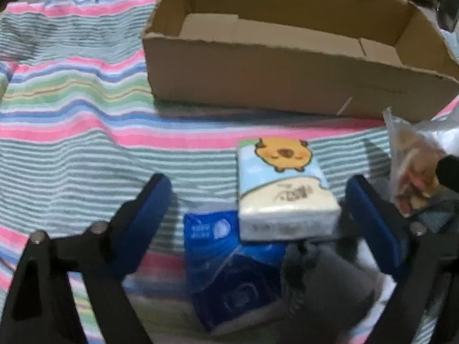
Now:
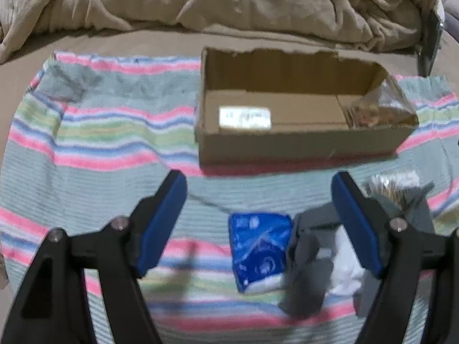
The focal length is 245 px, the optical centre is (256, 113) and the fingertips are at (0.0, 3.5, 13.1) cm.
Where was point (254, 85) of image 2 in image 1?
[250, 12]
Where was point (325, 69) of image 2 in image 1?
out of view
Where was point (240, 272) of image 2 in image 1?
[200, 310]
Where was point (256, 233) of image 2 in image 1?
[225, 247]
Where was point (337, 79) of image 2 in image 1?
[360, 16]
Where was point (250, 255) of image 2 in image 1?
[217, 281]
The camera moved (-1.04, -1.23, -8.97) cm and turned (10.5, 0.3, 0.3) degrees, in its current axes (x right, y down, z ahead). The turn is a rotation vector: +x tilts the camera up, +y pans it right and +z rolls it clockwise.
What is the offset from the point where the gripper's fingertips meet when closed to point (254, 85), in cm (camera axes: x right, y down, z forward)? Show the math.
Match in image 1: (250, 12)
Lens distortion: too large to triangulate
Depth by eye ≈ 32.4 cm
Right of the camera = (x − centre x) × depth / focal length = (254 − 256) × 32.4 / 245 = -0.3 cm
Down from the camera = (y − centre y) × depth / focal length = (85 − 113) × 32.4 / 245 = -3.7 cm
Offset = (right, down, depth) − fingertips = (-0.3, -3.7, 32.4) − (0.0, 3.5, 13.1) = (-0.3, -7.2, 19.3) cm
If I closed now, would that point be between the fingertips? no
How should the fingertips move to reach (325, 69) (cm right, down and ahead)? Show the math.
Match in image 1: out of view, so can't triangulate
Depth by eye ≈ 32.4 cm
Right of the camera ≈ 9.5 cm
Down from the camera ≈ -6.1 cm
Offset = (right, down, depth) − fingertips = (9.5, -6.1, 32.4) − (0.0, 3.5, 13.1) = (9.5, -9.6, 19.3) cm
If I closed now, would that point be between the fingertips? no
